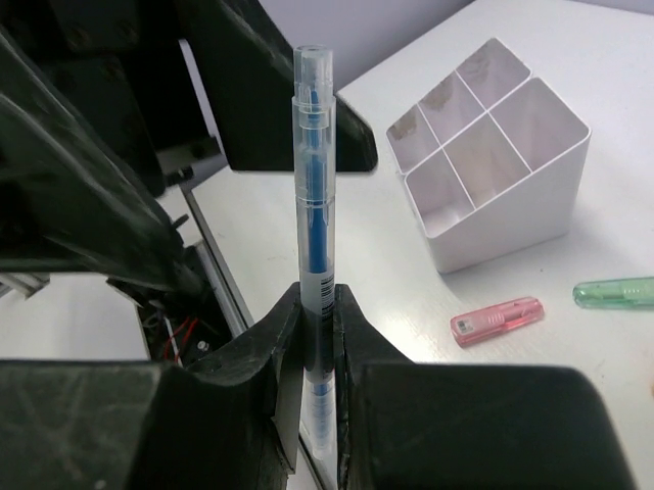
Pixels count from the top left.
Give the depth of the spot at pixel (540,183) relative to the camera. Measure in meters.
0.339 m.
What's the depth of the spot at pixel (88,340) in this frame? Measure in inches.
22.5 in.
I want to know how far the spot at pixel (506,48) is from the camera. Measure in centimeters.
41.2 cm.
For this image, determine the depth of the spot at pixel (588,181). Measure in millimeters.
439 mm.
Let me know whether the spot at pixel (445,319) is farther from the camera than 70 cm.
No.
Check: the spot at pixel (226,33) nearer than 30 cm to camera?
Yes.
